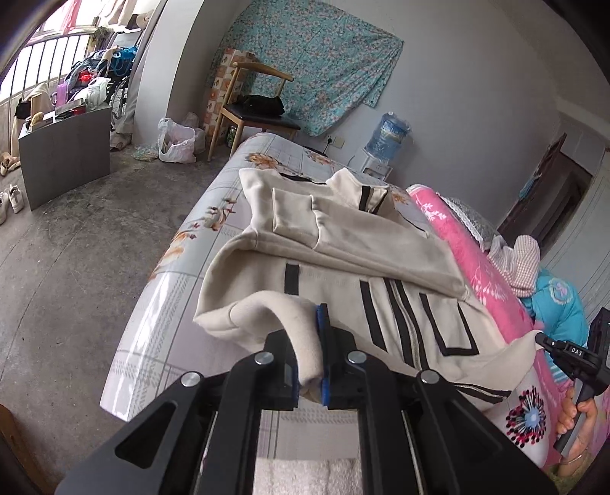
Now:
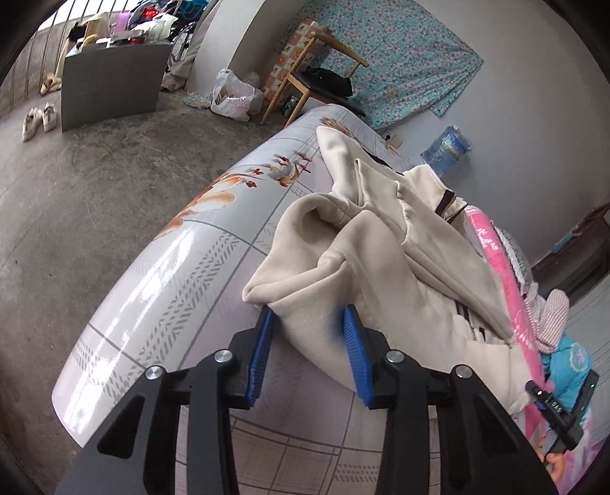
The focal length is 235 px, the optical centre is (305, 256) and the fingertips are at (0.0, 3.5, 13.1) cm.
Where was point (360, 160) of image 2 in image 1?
[275, 188]
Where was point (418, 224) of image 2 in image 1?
[332, 225]
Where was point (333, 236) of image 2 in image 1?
[256, 258]
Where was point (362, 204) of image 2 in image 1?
[274, 227]
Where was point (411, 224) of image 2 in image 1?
[324, 228]
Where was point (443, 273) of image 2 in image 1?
[361, 260]
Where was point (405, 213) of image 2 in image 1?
[318, 221]
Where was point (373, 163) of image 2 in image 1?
[291, 185]
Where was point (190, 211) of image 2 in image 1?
[159, 267]
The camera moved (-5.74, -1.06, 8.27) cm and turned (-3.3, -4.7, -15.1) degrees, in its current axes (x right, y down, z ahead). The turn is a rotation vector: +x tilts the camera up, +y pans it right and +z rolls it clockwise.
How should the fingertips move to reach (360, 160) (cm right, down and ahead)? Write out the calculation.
Same point in image 1: (275, 188)
Lens distortion: too large to triangulate
Depth ≈ 28.4 cm
Right of the camera ≈ 7.3 cm
Down from the camera ≈ -12.7 cm
Offset = (right, down, depth) - fingertips = (7.3, -12.7, 28.4) - (0.0, 3.5, 13.1) = (7.3, -16.2, 15.3) cm
Would closing now pinch that exact spot? no
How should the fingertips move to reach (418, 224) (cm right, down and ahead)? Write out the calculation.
Same point in image 1: (332, 225)
Lens distortion: too large to triangulate
Depth ≈ 26.7 cm
Right of the camera ≈ 14.1 cm
Down from the camera ≈ -4.0 cm
Offset = (right, down, depth) - fingertips = (14.1, -4.0, 26.7) - (0.0, 3.5, 13.1) = (14.1, -7.5, 13.6) cm
Would closing now pinch that exact spot? no
